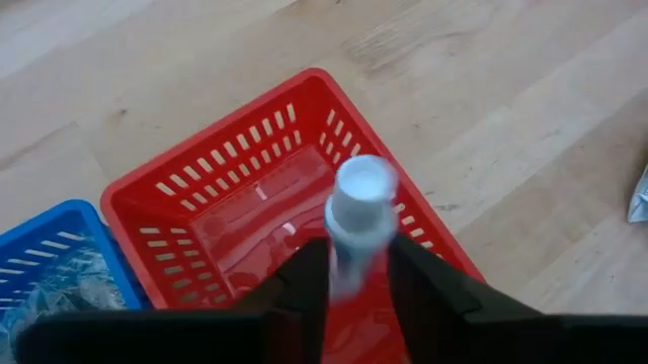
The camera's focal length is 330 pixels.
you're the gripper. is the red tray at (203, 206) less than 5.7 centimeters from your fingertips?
No.
